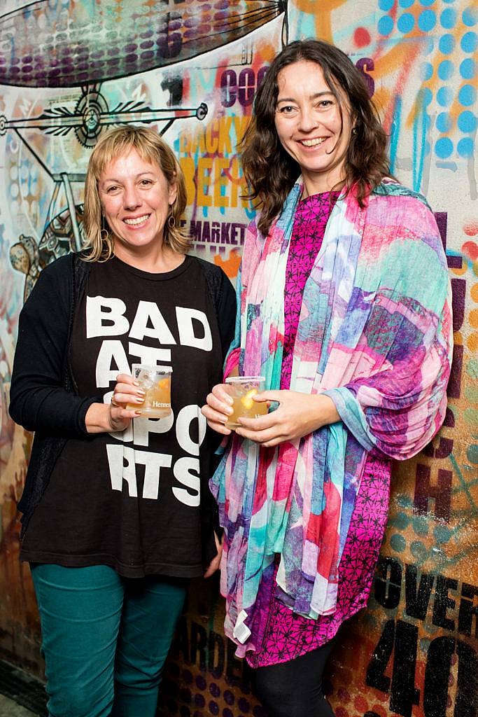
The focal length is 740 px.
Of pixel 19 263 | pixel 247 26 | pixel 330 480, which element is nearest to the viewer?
pixel 330 480

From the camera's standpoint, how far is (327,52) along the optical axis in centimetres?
171

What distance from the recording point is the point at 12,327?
10.0 ft

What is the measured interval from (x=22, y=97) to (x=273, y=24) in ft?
3.95

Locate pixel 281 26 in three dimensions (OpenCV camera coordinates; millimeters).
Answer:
(122, -949, 2125)

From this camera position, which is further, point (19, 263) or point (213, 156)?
point (19, 263)

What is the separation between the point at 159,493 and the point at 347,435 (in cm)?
52

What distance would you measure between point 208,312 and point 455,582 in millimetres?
943

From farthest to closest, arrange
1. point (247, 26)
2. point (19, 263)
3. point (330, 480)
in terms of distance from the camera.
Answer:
1. point (19, 263)
2. point (247, 26)
3. point (330, 480)

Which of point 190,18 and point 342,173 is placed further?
point 190,18

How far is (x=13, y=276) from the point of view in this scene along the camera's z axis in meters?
3.02

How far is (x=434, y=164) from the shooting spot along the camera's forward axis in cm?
183

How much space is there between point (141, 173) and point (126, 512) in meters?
0.88

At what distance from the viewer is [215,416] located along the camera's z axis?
1.78 m

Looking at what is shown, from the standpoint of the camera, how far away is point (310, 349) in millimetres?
1707

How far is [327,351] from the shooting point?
5.51ft

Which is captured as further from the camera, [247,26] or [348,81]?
[247,26]

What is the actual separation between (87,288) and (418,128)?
0.93 meters

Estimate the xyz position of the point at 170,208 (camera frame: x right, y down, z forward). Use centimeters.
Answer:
(-19, -42, 208)

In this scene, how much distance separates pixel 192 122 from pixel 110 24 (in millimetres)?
549

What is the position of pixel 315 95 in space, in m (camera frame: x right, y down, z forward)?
(0.18, -0.60, 1.70)

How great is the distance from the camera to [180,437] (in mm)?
1922

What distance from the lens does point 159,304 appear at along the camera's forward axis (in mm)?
1922
